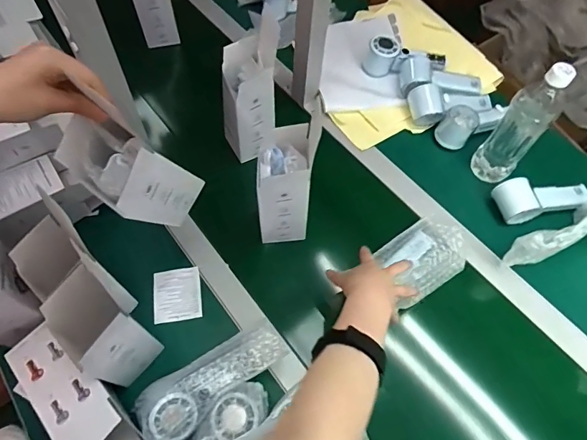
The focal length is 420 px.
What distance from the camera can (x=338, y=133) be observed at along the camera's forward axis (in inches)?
30.71

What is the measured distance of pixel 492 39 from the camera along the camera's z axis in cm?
144.0

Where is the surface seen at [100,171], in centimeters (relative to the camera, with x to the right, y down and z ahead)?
(-18.0, -4.5, 37.9)

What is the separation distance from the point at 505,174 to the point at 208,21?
0.753 metres

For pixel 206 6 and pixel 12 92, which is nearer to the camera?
pixel 12 92

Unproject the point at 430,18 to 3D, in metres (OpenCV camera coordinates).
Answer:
(0.274, -0.406, 0.862)

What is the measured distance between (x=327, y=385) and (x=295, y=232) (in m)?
0.340

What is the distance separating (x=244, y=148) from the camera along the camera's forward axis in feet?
2.371

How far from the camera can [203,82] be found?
3.585 feet

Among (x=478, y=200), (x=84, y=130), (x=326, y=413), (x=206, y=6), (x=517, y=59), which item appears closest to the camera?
(x=326, y=413)

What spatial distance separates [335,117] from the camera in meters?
0.800

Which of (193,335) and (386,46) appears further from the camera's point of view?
(386,46)

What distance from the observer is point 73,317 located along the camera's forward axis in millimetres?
478

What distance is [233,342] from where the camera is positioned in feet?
1.724

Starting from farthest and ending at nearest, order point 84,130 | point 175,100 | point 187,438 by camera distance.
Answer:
point 175,100 → point 187,438 → point 84,130

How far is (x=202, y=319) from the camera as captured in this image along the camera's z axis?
1.998ft

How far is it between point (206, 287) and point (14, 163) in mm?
315

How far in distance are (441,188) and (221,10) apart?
2.181 feet

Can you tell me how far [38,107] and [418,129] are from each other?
0.642m

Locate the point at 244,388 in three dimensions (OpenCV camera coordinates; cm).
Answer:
(-6.0, 20.2, 49.8)

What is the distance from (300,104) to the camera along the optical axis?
0.818 meters

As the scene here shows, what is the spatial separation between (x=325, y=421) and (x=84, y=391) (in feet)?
0.988

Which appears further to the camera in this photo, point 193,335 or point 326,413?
point 193,335
